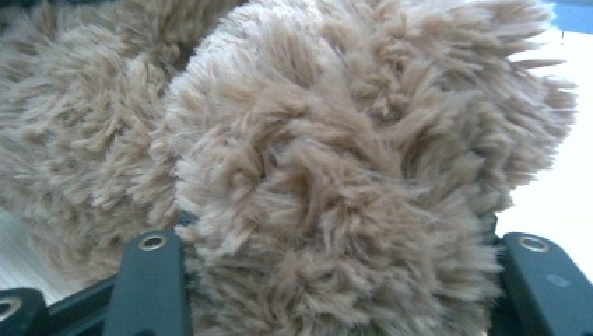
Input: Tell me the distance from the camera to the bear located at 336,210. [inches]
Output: 2.5in from the camera.
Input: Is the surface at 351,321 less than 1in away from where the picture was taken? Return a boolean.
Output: False
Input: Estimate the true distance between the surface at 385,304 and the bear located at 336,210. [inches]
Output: My estimate is 0.9in.
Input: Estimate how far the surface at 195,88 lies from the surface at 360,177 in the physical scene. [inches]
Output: It comes to 1.9in.
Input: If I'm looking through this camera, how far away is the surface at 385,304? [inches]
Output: That's 2.5in.
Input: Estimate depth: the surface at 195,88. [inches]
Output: 3.1in or so.
